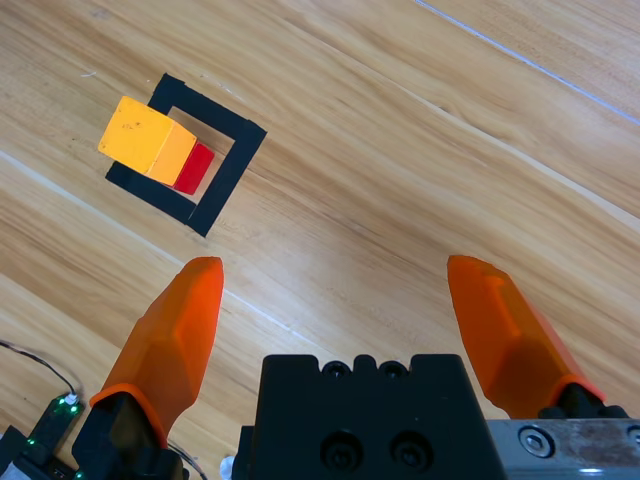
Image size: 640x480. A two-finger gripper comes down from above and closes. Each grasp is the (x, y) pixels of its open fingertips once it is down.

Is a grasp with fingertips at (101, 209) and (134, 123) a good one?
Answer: No

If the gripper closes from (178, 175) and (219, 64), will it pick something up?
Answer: No

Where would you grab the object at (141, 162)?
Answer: [[149, 204], [168, 93]]

